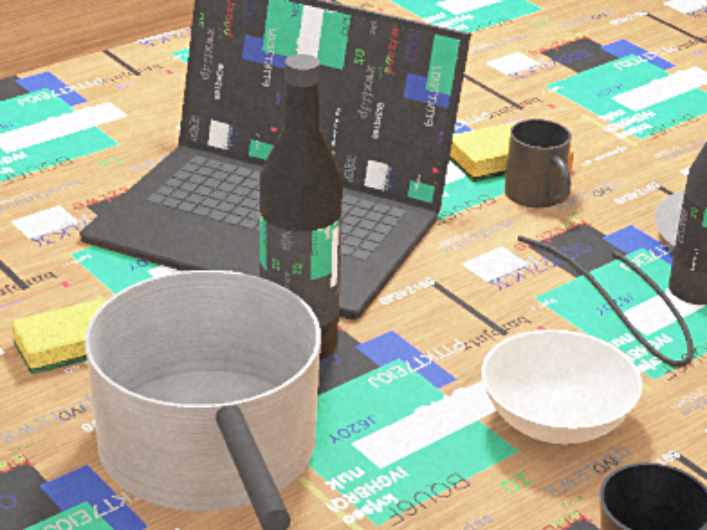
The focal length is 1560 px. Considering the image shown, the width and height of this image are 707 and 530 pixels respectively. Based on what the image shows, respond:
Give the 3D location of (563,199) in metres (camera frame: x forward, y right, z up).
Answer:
(1.720, 0.232, 0.073)

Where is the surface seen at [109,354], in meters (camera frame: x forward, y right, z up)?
(1.401, -0.218, -0.080)

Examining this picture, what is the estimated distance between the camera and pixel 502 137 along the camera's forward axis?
6.005ft

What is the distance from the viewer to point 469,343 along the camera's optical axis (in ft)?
5.05

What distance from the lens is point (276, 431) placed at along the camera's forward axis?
1.31m

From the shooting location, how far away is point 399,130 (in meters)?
1.72

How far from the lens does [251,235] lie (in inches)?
65.79

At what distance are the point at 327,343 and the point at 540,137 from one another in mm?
429

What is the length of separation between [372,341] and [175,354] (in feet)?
0.65

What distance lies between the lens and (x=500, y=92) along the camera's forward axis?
199.3 centimetres

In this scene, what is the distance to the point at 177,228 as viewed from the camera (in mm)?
1679

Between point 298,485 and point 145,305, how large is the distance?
0.22 metres

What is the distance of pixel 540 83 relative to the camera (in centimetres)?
201.8

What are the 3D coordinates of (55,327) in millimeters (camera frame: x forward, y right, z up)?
(1497, -284, -59)

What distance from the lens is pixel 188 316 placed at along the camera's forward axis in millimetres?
1448
